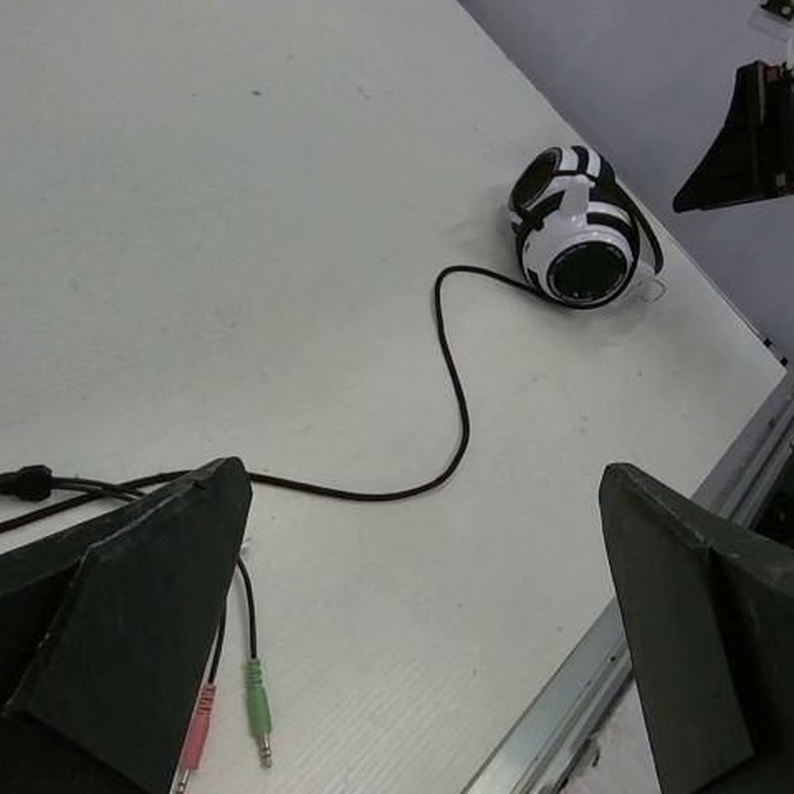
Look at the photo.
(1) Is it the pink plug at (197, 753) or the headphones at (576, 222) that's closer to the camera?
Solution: the pink plug
